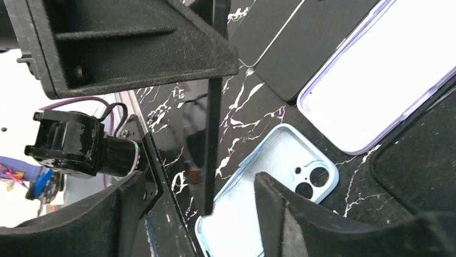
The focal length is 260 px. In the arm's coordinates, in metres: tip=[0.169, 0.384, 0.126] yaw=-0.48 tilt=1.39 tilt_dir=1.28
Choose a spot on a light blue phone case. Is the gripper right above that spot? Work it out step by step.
Light blue phone case: at (239, 215)
Where the gripper would land: (292, 203)
Offset right in the image: about -0.057 m
Offset up in the image: about -0.003 m
Image right, in the arm's axes = (cos(yaw), sin(yaw)) = (cos(-0.48), sin(-0.48)) = (0.887, -0.462)
Image up, in the arm's axes = (-sin(yaw), cos(yaw)) = (0.462, 0.887)
Move = offset right * image right + offset up * image up = -0.057 * (0.887, -0.462) + (-0.003) * (0.462, 0.887) = (-0.052, 0.024) m
Goal = tip + move = (0.169, 0.384) + (-0.052, 0.024) = (0.117, 0.408) m
Length of the move = sqrt((-0.052)^2 + 0.024^2) = 0.057 m
Lined up (within 0.02 m)? 0.057 >= 0.02, so no
